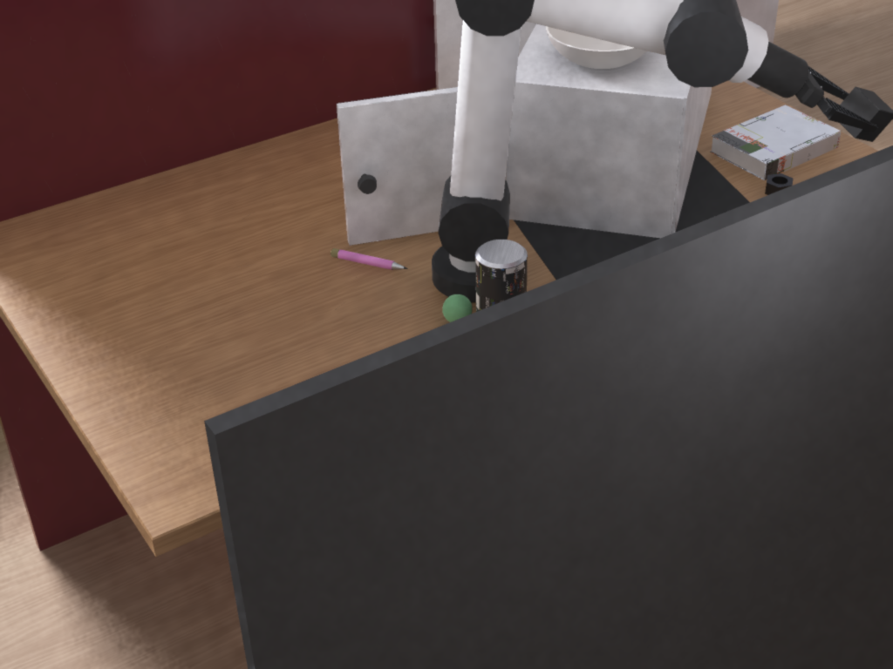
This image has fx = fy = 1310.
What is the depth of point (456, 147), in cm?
169.5
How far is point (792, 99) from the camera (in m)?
3.706
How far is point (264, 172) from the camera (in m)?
2.095
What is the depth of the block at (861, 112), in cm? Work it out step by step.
Real size: about 6.2 cm
Endpoints: (846, 98), (881, 131)
Size in pixels = sqrt((881 - 846)^2 + (131 - 98)^2) = 48 px
Distance from the camera = focal length * real size / size in pixels = 1310 * 6.2 / 48 = 169.2 cm
